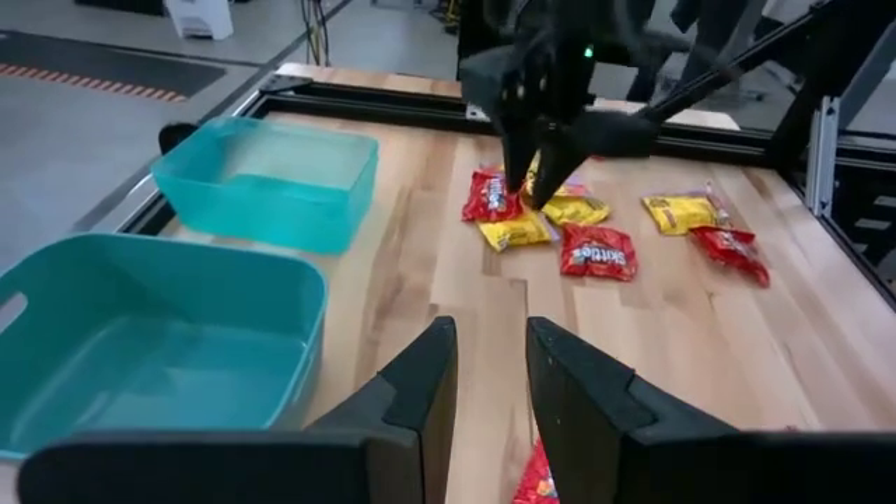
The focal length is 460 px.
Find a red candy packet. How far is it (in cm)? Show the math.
Location: (598, 251)
Edge pixels: (562, 248), (635, 256)
Span in the image = sqrt((635 - 562)^2 + (256 - 248)^2) = 73 px
Real span ≈ 7.5 cm
Distance from the camera = focal length * real span / span in the image = 460 * 7.5 / 73 = 47.3 cm
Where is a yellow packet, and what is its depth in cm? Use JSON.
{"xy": [524, 230], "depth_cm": 46.4}
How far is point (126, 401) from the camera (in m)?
0.307
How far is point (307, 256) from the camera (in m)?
0.431
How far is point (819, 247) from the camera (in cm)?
50.7
